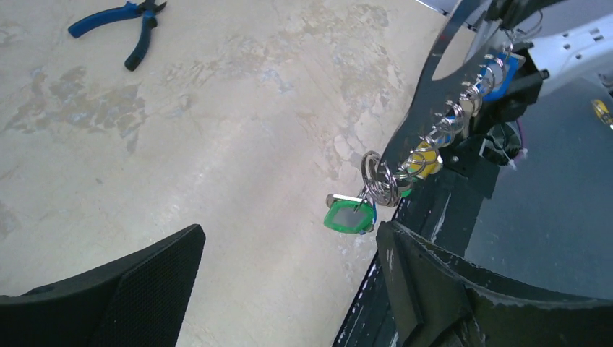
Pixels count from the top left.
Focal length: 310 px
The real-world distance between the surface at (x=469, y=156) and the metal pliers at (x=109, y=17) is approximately 63.1 centimetres.
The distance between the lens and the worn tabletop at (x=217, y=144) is 45.9 centimetres.
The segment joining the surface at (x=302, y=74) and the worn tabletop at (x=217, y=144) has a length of 19.1 centimetres.
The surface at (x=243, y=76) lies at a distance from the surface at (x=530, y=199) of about 50.8 centimetres.
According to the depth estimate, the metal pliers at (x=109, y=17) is 50.4 centimetres from the camera.
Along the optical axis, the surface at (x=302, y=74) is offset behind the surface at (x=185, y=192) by 10.5 centimetres.
